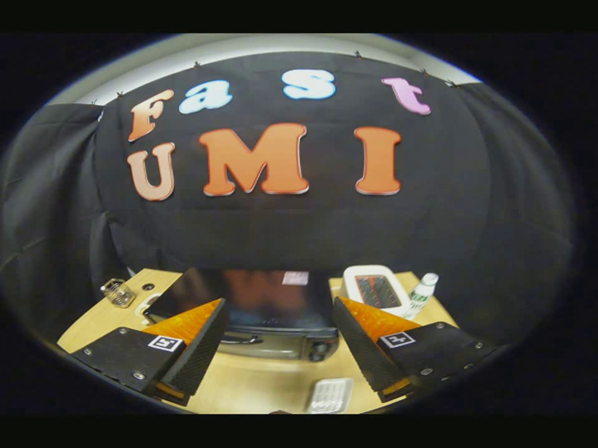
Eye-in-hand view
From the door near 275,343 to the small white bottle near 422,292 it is 380 mm.
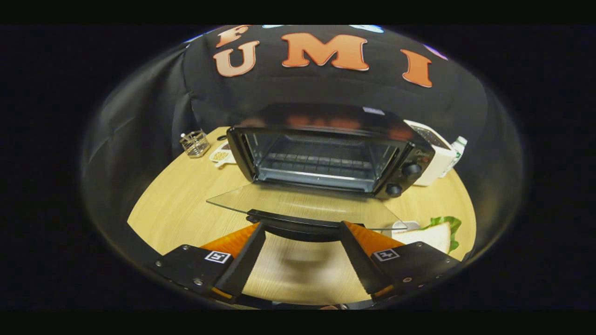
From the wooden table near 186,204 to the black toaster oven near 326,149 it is 430 mm.
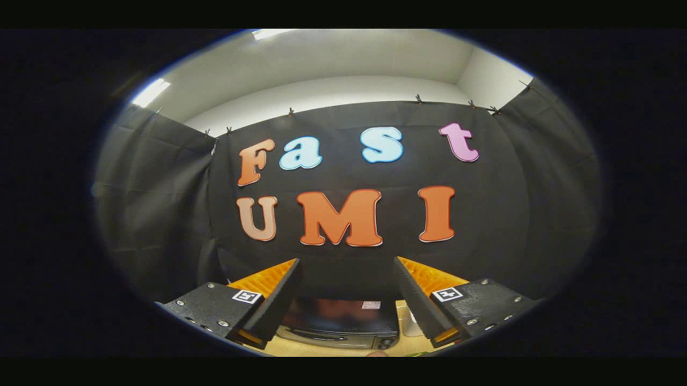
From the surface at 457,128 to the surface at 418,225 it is 632 mm.
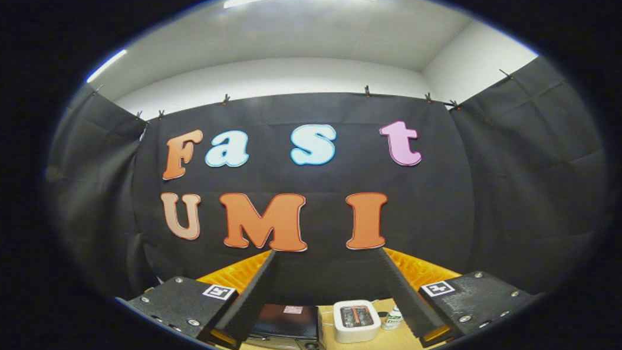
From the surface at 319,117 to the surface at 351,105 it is 171 mm.
